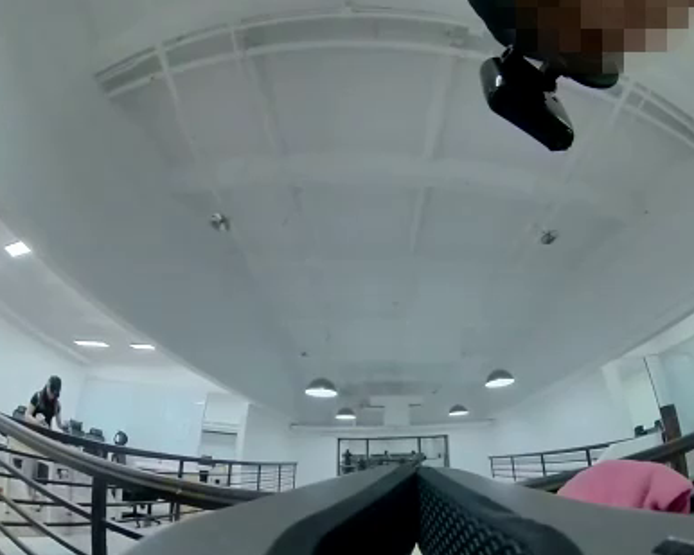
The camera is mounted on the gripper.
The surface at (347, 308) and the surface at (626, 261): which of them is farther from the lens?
surface at (347, 308)
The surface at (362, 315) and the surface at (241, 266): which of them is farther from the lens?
surface at (362, 315)
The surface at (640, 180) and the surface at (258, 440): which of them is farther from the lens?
surface at (258, 440)
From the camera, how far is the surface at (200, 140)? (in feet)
8.2
